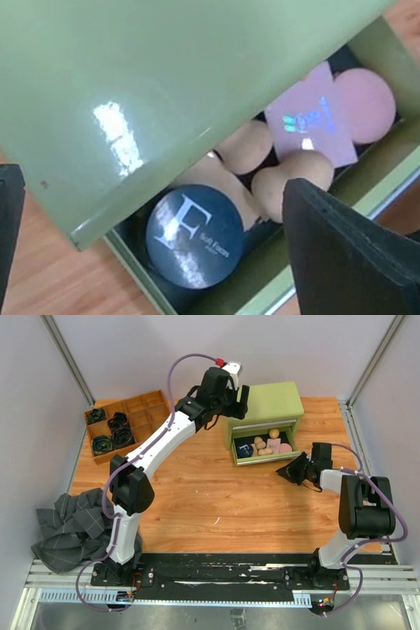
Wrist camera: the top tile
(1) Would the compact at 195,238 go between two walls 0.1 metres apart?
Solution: Yes
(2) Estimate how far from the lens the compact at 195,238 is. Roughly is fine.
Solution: Roughly 34 centimetres from the viewpoint.
